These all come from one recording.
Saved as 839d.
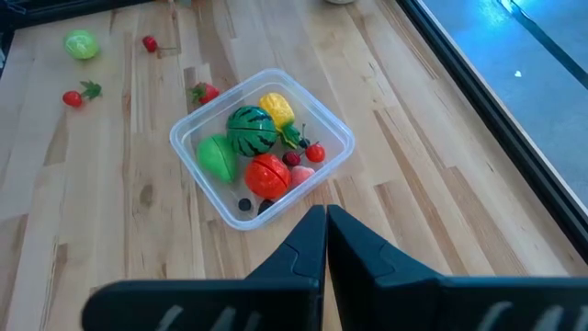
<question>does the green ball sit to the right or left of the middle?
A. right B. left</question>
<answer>B. left</answer>
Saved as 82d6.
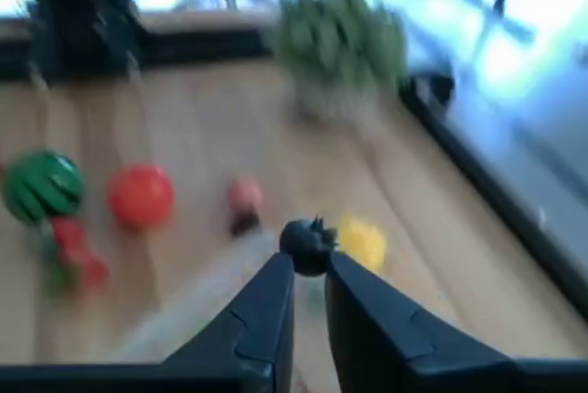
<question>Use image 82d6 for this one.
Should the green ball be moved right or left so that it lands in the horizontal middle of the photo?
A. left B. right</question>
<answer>B. right</answer>
